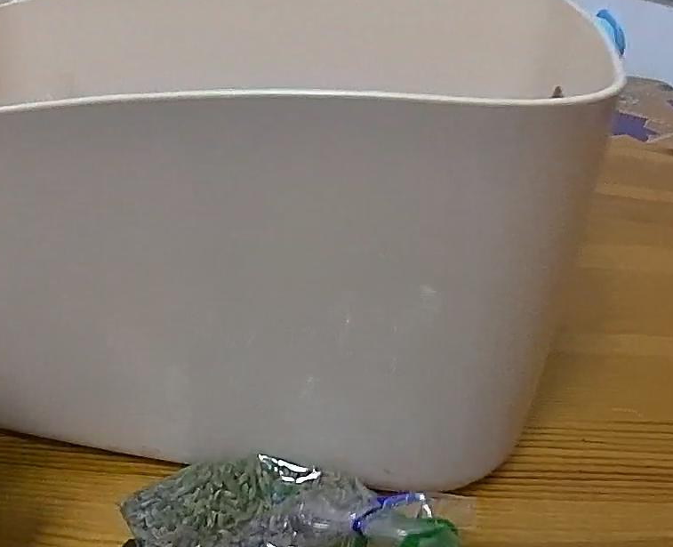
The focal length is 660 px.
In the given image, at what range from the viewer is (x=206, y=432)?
171mm

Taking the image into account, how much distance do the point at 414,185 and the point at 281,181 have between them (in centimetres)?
2.4

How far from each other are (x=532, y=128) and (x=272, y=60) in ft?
0.736

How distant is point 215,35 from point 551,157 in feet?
0.778

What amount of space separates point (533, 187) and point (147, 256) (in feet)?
0.257

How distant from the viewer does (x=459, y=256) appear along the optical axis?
0.125 meters

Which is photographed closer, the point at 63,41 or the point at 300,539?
the point at 300,539

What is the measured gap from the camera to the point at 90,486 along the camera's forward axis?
0.187m

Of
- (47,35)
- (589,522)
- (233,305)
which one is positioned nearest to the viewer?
(233,305)

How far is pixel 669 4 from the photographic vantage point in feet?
1.856

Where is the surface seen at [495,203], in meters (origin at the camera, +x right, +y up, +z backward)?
(0.029, 0.013, -0.119)

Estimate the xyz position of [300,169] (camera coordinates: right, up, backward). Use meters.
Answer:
(-0.006, 0.019, -0.117)

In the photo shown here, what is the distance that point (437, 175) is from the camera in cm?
11.5

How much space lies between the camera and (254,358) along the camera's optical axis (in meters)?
0.150

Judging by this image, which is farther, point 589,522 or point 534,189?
point 589,522

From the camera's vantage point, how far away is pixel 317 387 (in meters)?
0.152

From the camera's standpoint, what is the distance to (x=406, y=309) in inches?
5.29

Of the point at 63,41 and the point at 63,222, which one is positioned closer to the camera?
the point at 63,222

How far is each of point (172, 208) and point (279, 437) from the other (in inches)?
2.74

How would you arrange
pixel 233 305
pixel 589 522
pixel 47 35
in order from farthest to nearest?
pixel 47 35 > pixel 589 522 > pixel 233 305

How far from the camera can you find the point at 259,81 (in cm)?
31.8

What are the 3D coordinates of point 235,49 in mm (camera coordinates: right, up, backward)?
(-47, 112, -312)

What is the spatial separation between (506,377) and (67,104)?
0.113 m
